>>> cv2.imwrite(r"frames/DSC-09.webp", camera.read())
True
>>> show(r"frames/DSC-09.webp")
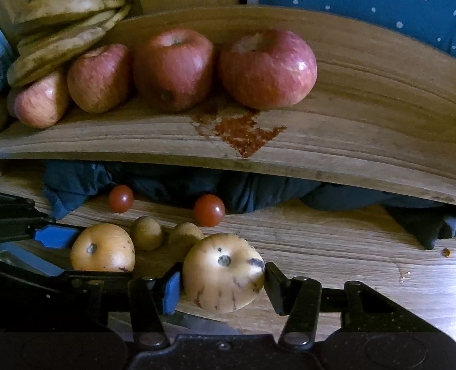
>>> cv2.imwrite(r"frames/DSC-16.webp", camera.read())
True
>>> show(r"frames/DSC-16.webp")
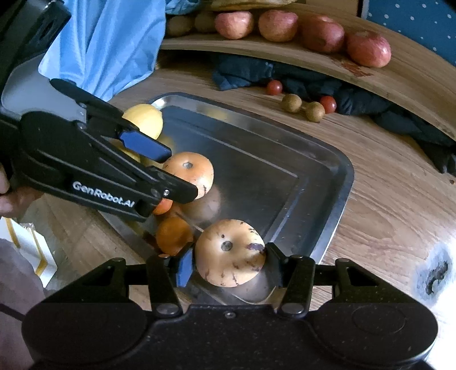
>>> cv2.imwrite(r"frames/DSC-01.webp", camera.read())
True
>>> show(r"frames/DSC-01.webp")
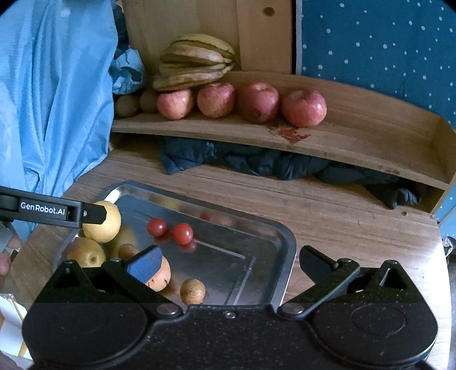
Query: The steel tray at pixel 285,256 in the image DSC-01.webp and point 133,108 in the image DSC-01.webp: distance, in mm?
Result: 395mm
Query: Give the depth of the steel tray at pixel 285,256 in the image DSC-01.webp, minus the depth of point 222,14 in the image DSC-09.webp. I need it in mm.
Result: 60mm
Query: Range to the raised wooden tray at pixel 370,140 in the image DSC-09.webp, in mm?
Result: 157mm
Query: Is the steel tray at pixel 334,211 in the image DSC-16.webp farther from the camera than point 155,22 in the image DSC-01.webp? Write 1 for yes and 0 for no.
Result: 0
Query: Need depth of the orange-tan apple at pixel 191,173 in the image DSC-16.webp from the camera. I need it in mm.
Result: 183mm
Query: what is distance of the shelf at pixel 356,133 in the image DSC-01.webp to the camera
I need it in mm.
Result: 288mm
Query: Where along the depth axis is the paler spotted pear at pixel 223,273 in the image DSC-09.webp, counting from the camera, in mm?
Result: 119mm
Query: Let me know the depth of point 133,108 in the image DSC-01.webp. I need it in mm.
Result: 385mm
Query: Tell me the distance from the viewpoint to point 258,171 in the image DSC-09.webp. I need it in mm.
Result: 160mm
